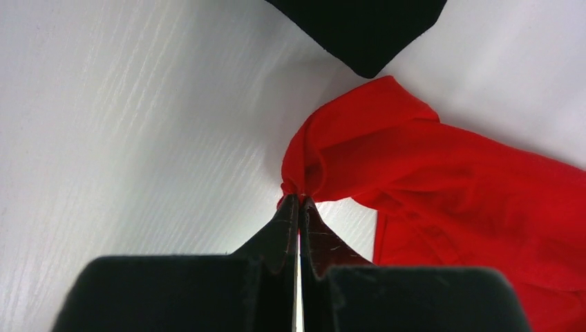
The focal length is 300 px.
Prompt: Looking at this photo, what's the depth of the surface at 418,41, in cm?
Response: 16.0 centimeters

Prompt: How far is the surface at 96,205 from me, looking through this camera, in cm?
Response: 17.2 centimeters

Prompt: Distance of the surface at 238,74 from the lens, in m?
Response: 0.152 meters

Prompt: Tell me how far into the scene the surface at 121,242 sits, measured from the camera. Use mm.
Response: 186 millimeters

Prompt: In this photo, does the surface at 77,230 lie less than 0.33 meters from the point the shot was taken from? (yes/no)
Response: yes

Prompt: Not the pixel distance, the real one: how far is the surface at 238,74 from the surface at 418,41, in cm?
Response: 9.7 centimeters

